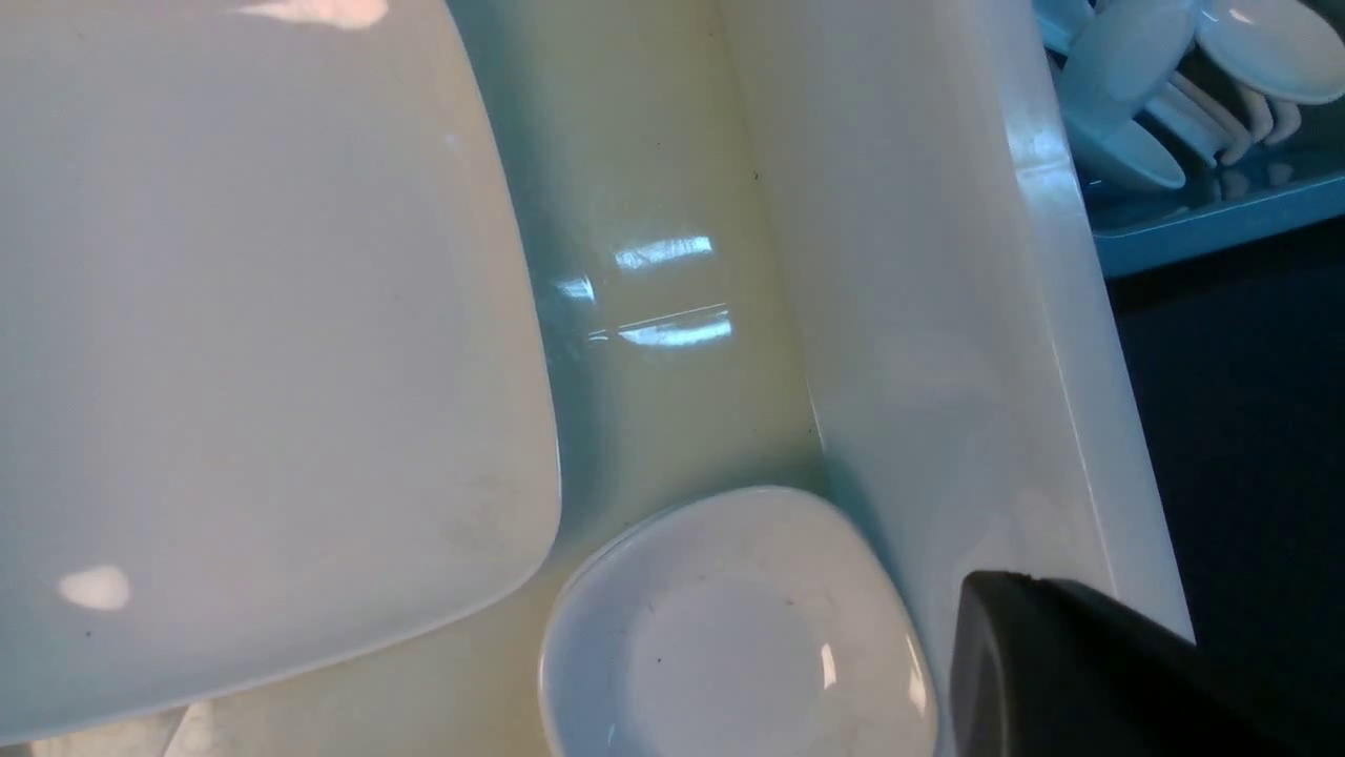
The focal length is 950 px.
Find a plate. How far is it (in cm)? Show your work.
Position in the image: (730, 648)
Edges: (549, 622), (909, 622)
Apparent size = 909 − 549 = 360 px
Real size ≈ 12.5 cm
Distance from the camera = focal length × real size / apparent size = 950 × 12.5 / 360 = 33.0 cm
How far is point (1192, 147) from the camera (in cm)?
39.0
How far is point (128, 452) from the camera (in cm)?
31.4
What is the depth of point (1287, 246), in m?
0.41
